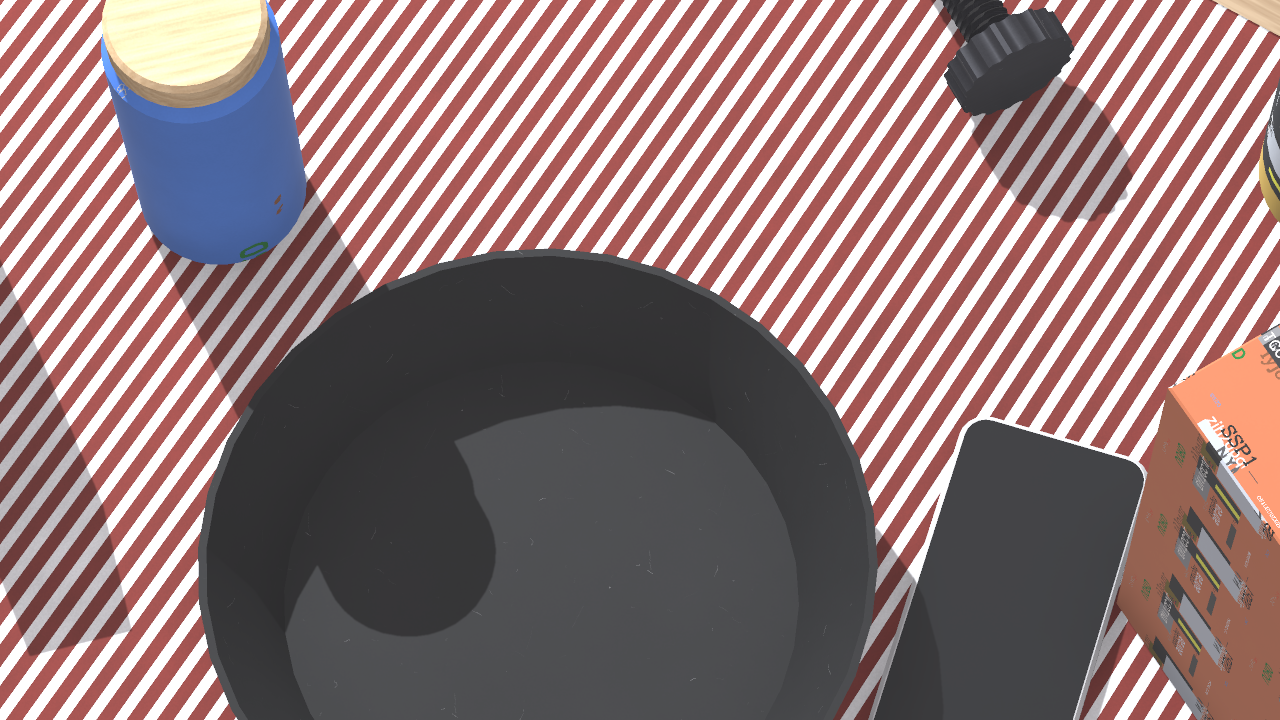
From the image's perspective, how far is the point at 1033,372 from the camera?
167.3 cm

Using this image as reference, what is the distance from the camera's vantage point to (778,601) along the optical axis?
163.4 cm

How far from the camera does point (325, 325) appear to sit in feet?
5.365

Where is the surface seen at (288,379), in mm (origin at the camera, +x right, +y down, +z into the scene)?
(-126, 7, 1631)

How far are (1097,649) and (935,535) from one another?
72 millimetres

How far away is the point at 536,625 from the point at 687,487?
7.6 centimetres

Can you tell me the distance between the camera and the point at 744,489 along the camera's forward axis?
65.03 inches

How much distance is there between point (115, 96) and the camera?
1.593 m

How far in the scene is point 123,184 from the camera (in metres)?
1.709

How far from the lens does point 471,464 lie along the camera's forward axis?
165.7 centimetres

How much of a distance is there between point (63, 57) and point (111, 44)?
0.165 meters

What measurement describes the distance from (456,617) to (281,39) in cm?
24.7

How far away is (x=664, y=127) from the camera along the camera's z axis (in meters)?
1.715

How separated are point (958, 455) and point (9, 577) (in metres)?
0.348

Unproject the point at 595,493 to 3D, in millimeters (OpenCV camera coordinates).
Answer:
(-16, 49, 1652)

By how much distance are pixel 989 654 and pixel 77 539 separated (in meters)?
0.334

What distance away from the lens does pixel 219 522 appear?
161.0 centimetres

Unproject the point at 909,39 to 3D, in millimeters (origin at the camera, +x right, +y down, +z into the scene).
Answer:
(103, -122, 1729)
